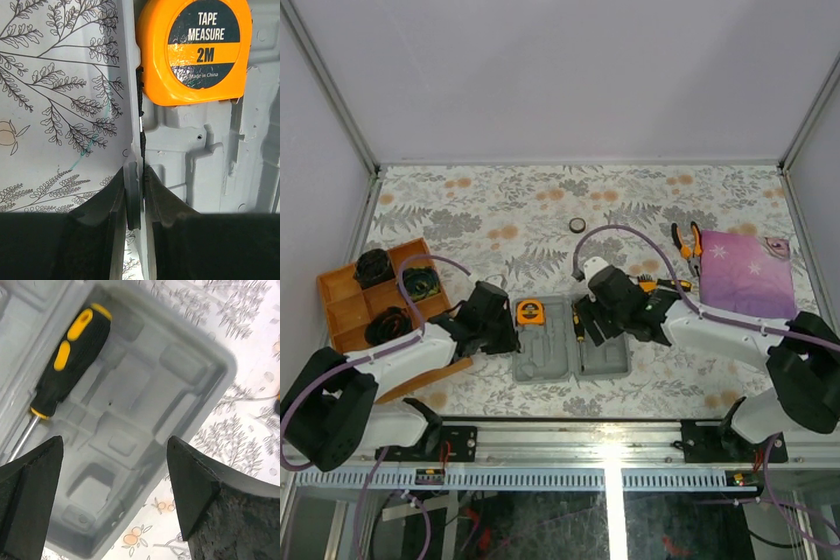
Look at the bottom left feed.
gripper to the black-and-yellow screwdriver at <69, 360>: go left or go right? left
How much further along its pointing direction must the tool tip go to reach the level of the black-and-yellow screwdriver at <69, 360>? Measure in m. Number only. 0.048
